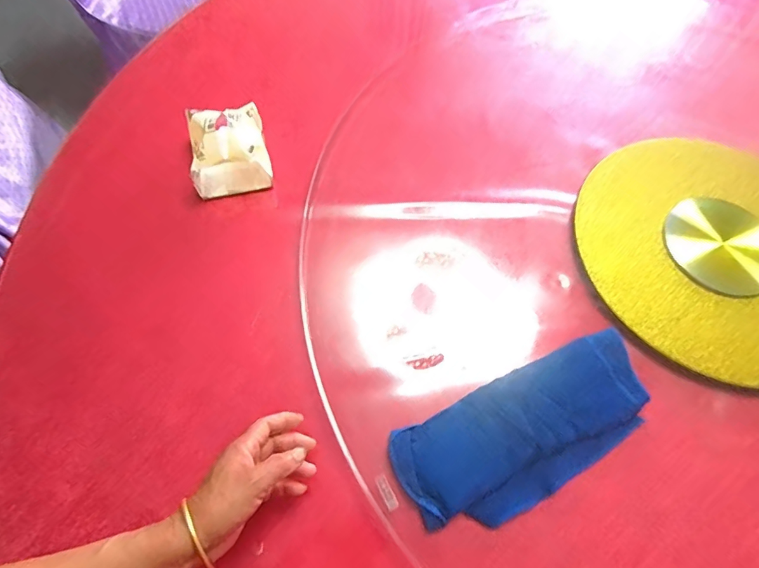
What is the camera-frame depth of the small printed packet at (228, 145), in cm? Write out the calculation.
Opposite edges: (224, 109), (234, 195)
Actual span across the view ≈ 11.7 cm
Span in pixels = sqrt((234 - 224)^2 + (195 - 109)^2) = 87 px
Focal length ≈ 460 px
Distance from the camera = focal length * actual span / span in pixels = 460 * 11.7 / 87 = 61.9 cm
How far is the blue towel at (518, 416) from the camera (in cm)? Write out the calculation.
Opposite edges: (409, 497), (638, 380)
Actual span across the view ≈ 27.5 cm
Span in pixels = sqrt((638 - 409)^2 + (497 - 380)^2) = 257 px
Distance from the camera = focal length * actual span / span in pixels = 460 * 27.5 / 257 = 49.2 cm
